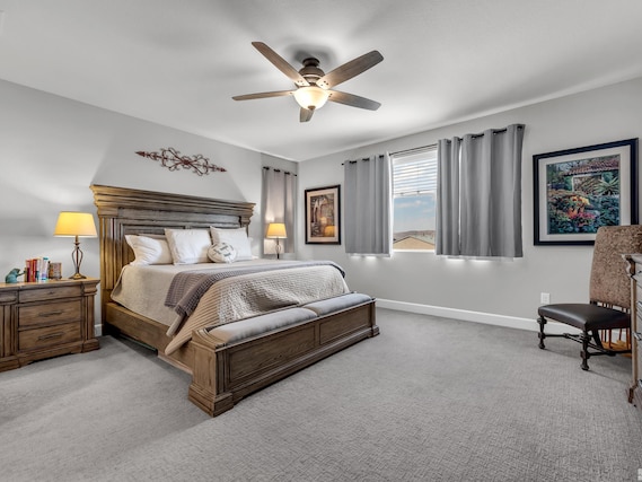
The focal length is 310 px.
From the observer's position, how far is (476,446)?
156 cm

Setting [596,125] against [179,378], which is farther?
[596,125]

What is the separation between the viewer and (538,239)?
3.36 meters

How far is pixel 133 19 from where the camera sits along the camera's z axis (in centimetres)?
212

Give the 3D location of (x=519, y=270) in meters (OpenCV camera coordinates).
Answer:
(2.26, 0.33, 3.51)

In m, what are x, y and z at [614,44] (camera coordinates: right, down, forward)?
(2.25, -1.50, 2.35)

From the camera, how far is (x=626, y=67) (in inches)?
105

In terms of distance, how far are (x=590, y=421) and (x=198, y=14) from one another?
3445mm

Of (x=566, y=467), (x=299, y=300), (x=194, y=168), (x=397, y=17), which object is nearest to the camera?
(x=566, y=467)

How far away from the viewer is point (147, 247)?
3.45m

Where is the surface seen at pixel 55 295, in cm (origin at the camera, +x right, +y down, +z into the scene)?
(-236, 48, 279)

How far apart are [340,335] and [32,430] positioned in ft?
7.02

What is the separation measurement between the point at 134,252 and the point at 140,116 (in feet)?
5.43

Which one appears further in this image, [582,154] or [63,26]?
[582,154]

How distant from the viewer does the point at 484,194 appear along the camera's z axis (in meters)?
3.64

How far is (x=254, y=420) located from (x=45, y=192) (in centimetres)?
313

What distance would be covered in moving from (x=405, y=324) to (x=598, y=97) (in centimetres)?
306

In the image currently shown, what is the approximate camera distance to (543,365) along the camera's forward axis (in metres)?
2.53

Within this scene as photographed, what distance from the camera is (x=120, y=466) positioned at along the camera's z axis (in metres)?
1.45

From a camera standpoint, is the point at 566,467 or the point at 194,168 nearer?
the point at 566,467

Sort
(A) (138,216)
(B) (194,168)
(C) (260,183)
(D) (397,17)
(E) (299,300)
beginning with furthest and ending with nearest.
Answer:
(C) (260,183)
(B) (194,168)
(A) (138,216)
(E) (299,300)
(D) (397,17)

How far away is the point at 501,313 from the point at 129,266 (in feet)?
13.9

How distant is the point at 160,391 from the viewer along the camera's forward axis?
217cm
